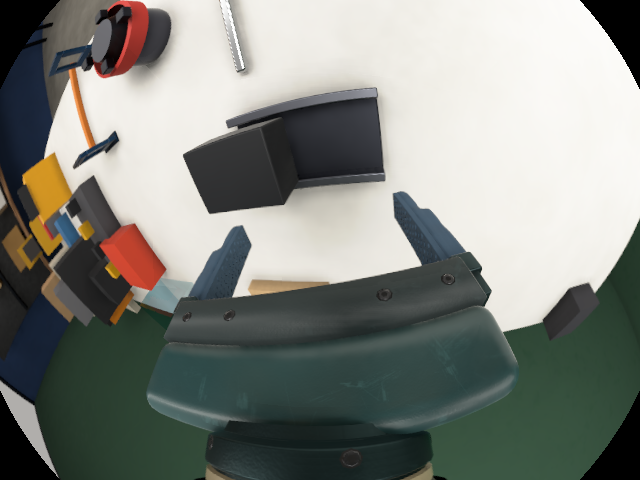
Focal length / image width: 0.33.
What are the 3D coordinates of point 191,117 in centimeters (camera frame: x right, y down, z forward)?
(-19.3, -18.4, 24.3)

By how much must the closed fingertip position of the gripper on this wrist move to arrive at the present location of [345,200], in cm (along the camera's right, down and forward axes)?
(3.8, -4.2, 14.8)

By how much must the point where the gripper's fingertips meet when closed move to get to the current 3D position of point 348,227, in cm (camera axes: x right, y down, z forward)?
(4.6, -0.5, 17.7)

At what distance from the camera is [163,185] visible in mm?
334

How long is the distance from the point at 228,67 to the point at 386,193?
0.907 ft

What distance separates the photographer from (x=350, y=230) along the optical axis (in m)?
0.332

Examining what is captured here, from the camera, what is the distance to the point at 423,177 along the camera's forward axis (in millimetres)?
253

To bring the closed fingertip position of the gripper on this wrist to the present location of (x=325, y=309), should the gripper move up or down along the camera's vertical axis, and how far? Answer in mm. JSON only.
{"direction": "down", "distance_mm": 34}

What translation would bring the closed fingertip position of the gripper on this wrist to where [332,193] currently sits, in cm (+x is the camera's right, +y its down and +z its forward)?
(1.9, -5.1, 14.4)

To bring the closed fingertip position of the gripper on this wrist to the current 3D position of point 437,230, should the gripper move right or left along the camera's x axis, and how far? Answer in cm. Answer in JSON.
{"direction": "right", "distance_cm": 6.0}

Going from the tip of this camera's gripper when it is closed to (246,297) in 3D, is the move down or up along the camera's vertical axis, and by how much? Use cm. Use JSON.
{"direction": "down", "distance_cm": 3.5}

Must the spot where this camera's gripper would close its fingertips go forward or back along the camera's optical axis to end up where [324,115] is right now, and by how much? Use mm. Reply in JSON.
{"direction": "forward", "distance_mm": 66}

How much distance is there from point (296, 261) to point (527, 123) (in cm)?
45.2

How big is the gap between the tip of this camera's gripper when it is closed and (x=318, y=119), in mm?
145

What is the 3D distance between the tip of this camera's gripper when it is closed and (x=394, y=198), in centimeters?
5.6

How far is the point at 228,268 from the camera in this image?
122 mm

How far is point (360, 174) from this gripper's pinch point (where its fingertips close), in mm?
117

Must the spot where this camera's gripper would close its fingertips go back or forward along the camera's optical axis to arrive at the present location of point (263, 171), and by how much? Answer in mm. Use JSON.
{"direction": "forward", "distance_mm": 28}

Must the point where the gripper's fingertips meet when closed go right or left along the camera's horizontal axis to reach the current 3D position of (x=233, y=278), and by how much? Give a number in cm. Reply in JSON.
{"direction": "left", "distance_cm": 5.3}

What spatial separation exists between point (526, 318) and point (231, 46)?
37.22 inches
